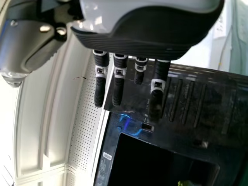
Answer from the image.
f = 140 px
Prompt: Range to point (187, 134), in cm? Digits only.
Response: 18.3

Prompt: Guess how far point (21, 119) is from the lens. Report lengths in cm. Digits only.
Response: 66.4

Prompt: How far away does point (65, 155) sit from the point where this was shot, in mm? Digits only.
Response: 1025

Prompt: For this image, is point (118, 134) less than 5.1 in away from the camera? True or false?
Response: false

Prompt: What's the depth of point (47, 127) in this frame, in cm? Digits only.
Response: 85.2

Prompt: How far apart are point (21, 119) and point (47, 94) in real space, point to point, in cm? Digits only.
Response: 24.9

